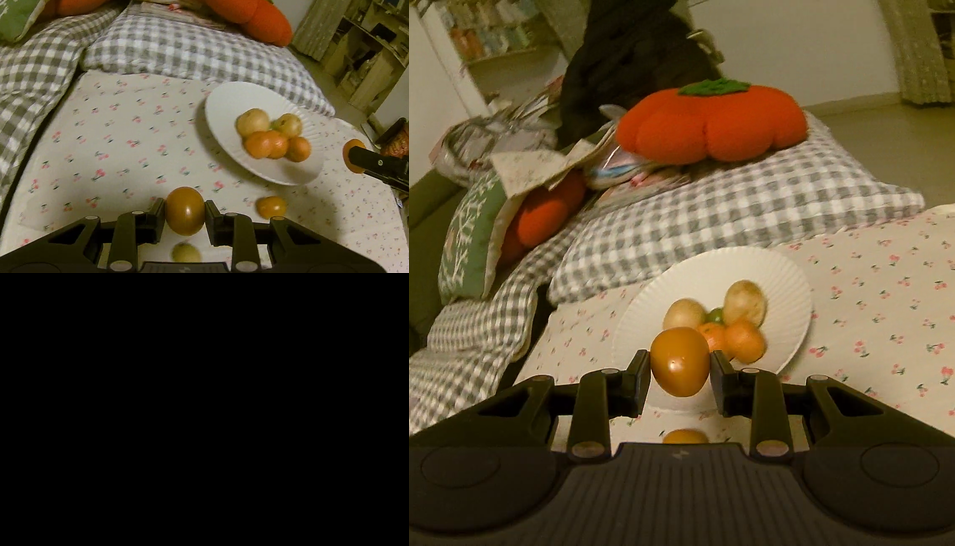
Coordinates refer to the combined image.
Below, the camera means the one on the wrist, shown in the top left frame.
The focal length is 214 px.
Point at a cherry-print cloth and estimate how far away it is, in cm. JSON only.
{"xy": [122, 142], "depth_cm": 28.0}
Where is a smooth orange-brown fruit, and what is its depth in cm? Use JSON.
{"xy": [185, 210], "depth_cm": 13.6}
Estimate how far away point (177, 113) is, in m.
0.335
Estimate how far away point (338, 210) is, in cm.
29.2
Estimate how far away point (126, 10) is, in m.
0.391
